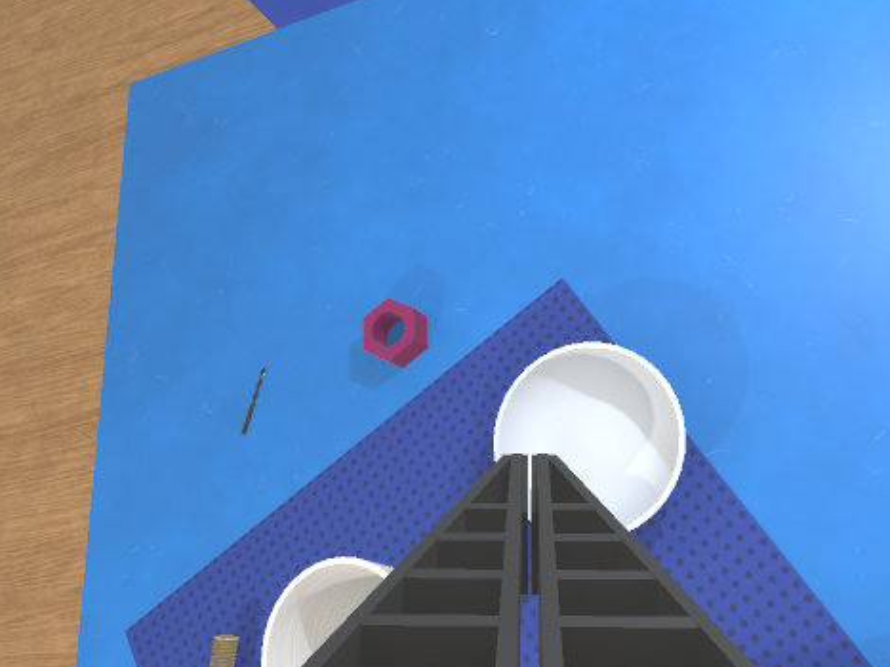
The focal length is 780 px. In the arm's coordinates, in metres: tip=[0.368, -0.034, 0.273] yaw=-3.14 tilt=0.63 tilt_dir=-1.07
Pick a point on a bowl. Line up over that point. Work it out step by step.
Bowl: at (599, 425)
Where the gripper would land, going straight down: (704, 538)
Gap right in the picture ≈ -0.057 m
Gap up in the picture ≈ 0.065 m
Picture right, in the arm's axes = (cos(yaw), sin(yaw)) = (cos(-3.14), sin(-3.14)) = (-1.000, -0.002)
Picture up, in the arm's axes = (-sin(yaw), cos(yaw)) = (0.002, -1.000)
Move = gap right × picture right + gap up × picture up = -0.057 × (-1.000, -0.002) + 0.065 × (0.002, -1.000) = (0.057, -0.065) m
New position = tip + move = (0.368, -0.034) + (0.057, -0.065) = (0.425, -0.099) m
Length of the move = √(0.057² + (-0.065)²) = 0.086 m
Lined up before the move (within 0.02 m)? 0.086 ≥ 0.02, so no
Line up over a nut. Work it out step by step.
Nut: at (385, 323)
Where the gripper would land, going straight down: (704, 538)
Gap right in the picture ≈ -0.204 m
Gap up in the picture ≈ 0.142 m
Picture right, in the arm's axes = (cos(yaw), sin(yaw)) = (cos(-3.14), sin(-3.14)) = (-1.000, -0.002)
Picture up, in the arm's axes = (-sin(yaw), cos(yaw)) = (0.002, -1.000)
Move = gap right × picture right + gap up × picture up = -0.204 × (-1.000, -0.002) + 0.142 × (0.002, -1.000) = (0.204, -0.142) m
New position = tip + move = (0.368, -0.034) + (0.204, -0.142) = (0.572, -0.176) m
Length of the move = √(0.204² + (-0.142)²) = 0.249 m
Lined up before the move (within 0.02 m)? 0.249 ≥ 0.02, so no
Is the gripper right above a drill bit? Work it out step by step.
Drill bit: at (252, 404)
Where the gripper would land, going straight down: (704, 538)
Gap right in the picture ≈ -0.311 m
Gap up in the picture ≈ 0.092 m
Picture right, in the arm's axes = (cos(yaw), sin(yaw)) = (cos(-3.14), sin(-3.14)) = (-1.000, -0.002)
Picture up, in the arm's axes = (-sin(yaw), cos(yaw)) = (0.002, -1.000)
Move = gap right × picture right + gap up × picture up = -0.311 × (-1.000, -0.002) + 0.092 × (0.002, -1.000) = (0.311, -0.091) m
New position = tip + move = (0.368, -0.034) + (0.311, -0.091) = (0.679, -0.125) m
Length of the move = √(0.311² + (-0.091)²) = 0.324 m
Lined up (within 0.02 m)? 0.324 ≥ 0.02, so no
